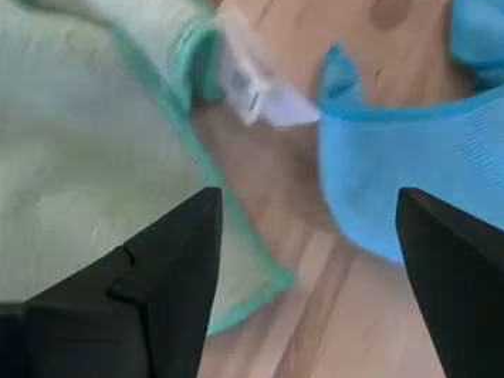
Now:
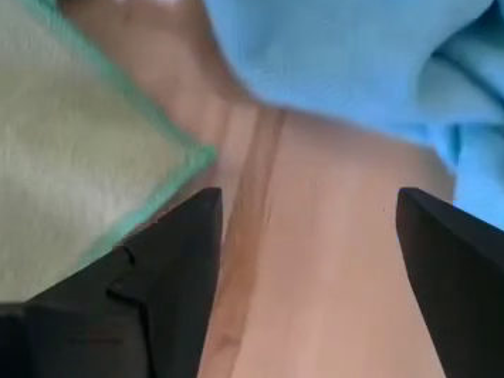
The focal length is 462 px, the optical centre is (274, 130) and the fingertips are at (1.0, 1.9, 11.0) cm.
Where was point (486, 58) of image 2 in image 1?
out of view
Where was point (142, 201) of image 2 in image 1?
[225, 314]
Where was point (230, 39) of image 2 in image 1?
[333, 176]
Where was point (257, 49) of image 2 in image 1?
[355, 190]
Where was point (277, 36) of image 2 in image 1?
[375, 185]
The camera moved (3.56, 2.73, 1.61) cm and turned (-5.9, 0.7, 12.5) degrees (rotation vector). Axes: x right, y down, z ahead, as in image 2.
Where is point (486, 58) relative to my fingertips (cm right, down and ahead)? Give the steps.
Match in image 1: out of view, so can't triangulate
Depth by eye ≈ 16.6 cm
Right of the camera = (x − centre x) × depth / focal length = (486 − 274) × 16.6 / 462 = 7.6 cm
Down from the camera = (y − centre y) × depth / focal length = (58 − 130) × 16.6 / 462 = -2.6 cm
From the fingertips = (right, down, depth) − fingertips = (7.6, -2.6, 16.6) − (1.0, 1.9, 11.0) = (6.6, -4.5, 5.6) cm
Between the fingers? no
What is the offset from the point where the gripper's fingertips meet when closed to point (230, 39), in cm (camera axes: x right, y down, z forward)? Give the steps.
Match in image 1: (333, 176)
Lens distortion: small
Corrected for the turn = (333, 176) rotated by (5.9, -0.7, -12.5) degrees = (330, 115)
Parallax in x = 330 − 230 = 100 px
Pixels from centre = 330 − 274 = 56 px
Depth = (focal length × move right − pixels from centre × move ahead) / parallax = (462 × 3.56 − 56 × 1.61) / 100 = (1644.72 − 90.16) / 100 = 1554.56 / 100 = 15.5 cm
Right of the camera = (x − centre x) × depth / focal length = (230 − 274) × 15.5 / 462 = -1.5 cm
Down from the camera = (y − centre y) × depth / focal length = (39 − 130) × 15.5 / 462 = -3.1 cm
From the fingertips = (right, down, depth) − fingertips = (-1.5, -3.1, 15.5) − (1.0, 1.9, 11.0) = (-2.5, -5.0, 4.5) cm
Between the fingers? no
